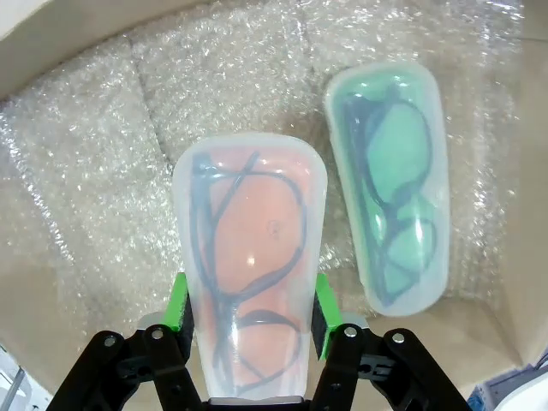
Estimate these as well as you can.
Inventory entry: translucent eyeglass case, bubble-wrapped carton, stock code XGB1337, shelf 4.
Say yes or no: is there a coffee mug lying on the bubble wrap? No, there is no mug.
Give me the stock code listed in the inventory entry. The stock code is XGB1337.
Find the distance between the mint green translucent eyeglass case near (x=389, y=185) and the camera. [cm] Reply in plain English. The mint green translucent eyeglass case near (x=389, y=185) sits about 16.3 cm away.
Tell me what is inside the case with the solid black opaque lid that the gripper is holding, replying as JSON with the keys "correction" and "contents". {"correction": "The case in the gripper is not opaque black; it is translucent, with a pinkish-orange color showing through.", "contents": "a pair of dark-framed glasses"}
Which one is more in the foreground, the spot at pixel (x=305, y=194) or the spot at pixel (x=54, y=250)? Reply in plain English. Pretty sure it's the spot at pixel (x=305, y=194).
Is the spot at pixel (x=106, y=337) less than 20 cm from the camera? yes
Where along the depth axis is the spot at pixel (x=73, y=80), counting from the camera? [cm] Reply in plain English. It's roughly 15.4 cm from the lens.
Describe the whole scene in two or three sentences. A black gripper with bright green fingertips holds a translucent case with a pinkish-orange tint, and dark-framed glasses are visible inside it. A second, mint green case with glasses in it lies nearby on clear bubble wrap. The bubble wrap lines what looks like an open cardboard box.
